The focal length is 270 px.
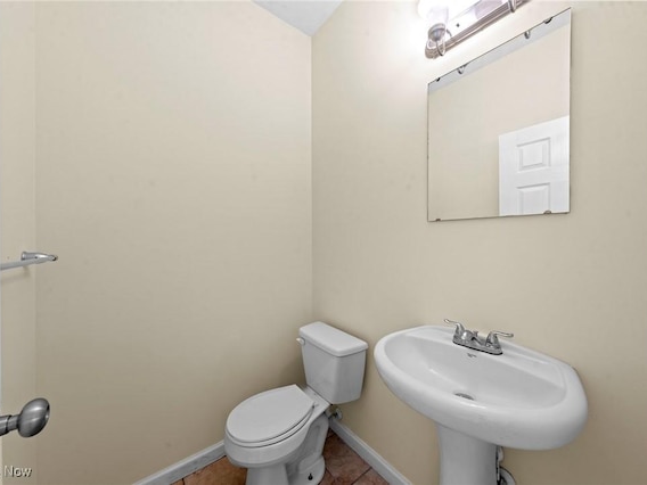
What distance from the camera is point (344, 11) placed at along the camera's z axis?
1433 mm

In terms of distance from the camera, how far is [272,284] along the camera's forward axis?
1.56 m

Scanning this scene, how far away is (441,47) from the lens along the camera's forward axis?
0.99 meters

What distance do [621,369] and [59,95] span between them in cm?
200

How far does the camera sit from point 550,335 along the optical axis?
0.77 metres

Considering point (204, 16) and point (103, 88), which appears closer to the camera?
point (103, 88)

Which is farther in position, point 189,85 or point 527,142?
point 189,85

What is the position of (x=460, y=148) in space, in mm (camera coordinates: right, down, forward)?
(511, -348, 977)

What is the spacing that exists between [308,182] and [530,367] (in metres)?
1.37

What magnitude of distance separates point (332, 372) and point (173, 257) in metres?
0.93

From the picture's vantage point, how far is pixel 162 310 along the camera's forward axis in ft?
4.11

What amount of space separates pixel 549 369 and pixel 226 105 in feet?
5.58

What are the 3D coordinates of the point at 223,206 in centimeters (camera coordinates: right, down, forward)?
(-51, -18, 140)

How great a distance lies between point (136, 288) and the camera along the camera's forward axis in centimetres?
120

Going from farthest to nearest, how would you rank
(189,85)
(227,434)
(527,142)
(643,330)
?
1. (189,85)
2. (227,434)
3. (527,142)
4. (643,330)

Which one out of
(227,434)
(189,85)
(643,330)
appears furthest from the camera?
(189,85)

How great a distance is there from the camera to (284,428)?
110cm

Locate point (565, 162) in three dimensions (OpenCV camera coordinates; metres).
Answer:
(0.69, -0.23, 0.74)

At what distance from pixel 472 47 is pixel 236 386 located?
1.83m

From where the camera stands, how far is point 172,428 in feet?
4.21

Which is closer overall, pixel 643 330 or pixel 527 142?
pixel 643 330

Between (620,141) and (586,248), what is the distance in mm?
280

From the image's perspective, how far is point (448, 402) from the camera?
0.61 meters
